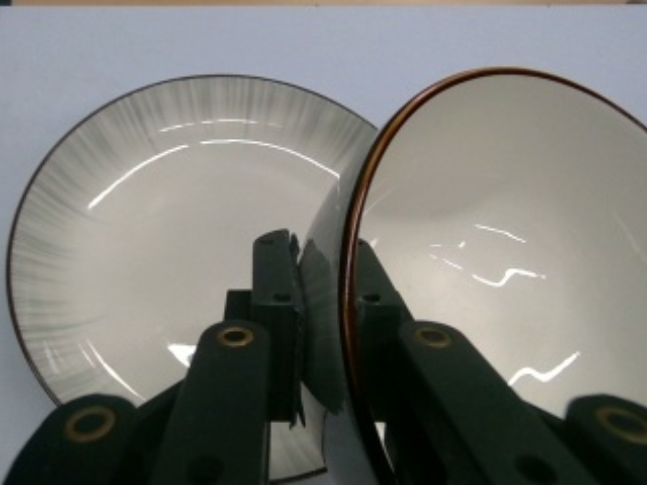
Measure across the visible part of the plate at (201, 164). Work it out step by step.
Actual span ~ 16.3 cm
Edge pixels: (31, 364), (273, 81)
Apparent span = sqrt((273 - 31)**2 + (364 - 81)**2) = 372 px
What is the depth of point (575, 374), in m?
0.123
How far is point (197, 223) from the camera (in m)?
0.207
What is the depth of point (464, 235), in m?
0.121
